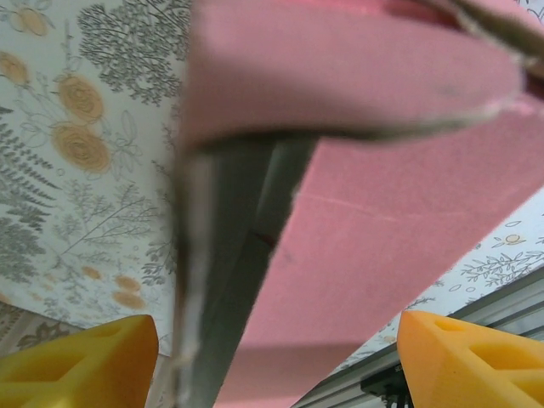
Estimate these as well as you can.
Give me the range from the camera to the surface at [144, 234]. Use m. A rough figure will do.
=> about 0.28 m
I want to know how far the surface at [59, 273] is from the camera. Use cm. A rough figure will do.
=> about 36 cm
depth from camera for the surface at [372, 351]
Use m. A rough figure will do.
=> about 0.36 m
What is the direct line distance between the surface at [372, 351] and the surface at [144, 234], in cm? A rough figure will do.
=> about 27 cm
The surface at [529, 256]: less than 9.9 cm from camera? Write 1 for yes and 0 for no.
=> 0
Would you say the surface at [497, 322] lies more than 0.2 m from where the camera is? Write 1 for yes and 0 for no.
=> 1
